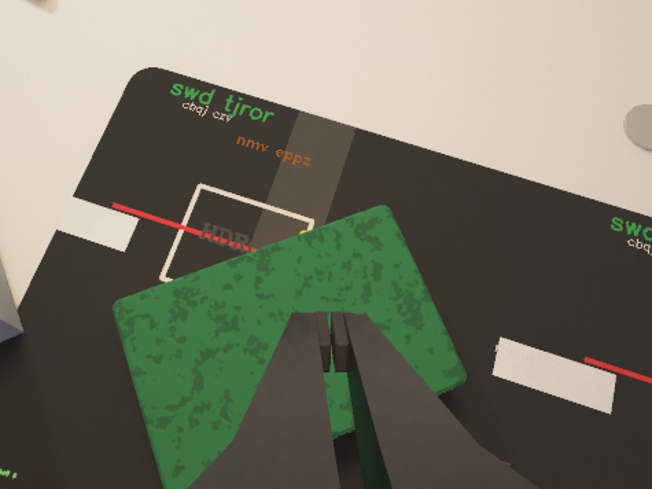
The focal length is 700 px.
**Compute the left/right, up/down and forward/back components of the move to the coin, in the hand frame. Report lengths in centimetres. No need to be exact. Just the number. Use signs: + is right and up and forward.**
(14, 2, 15)

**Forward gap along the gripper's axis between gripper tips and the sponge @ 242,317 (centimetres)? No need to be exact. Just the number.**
8

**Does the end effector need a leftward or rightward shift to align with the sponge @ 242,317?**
left

